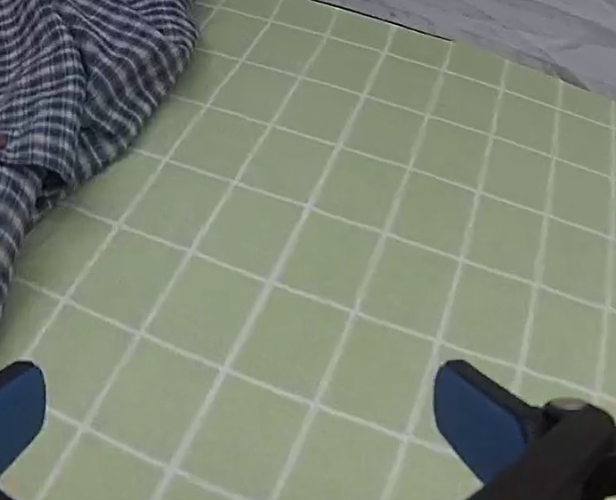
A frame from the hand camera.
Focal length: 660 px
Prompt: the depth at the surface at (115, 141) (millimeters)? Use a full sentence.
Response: In this image, the depth of the surface at (115, 141) is roughly 330 millimeters.

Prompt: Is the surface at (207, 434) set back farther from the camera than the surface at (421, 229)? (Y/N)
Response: N

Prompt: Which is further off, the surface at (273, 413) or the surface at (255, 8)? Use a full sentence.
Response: Of the surface at (273, 413) and the surface at (255, 8), the camera is farther from the surface at (255, 8).

